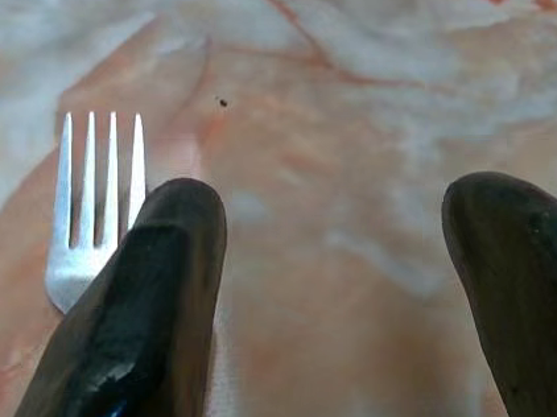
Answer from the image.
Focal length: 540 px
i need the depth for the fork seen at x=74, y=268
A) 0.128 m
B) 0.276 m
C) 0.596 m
A
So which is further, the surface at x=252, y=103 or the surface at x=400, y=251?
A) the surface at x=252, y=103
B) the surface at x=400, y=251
A
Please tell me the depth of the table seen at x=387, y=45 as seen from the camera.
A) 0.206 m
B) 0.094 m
A
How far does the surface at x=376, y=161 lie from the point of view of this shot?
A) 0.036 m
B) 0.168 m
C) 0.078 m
B
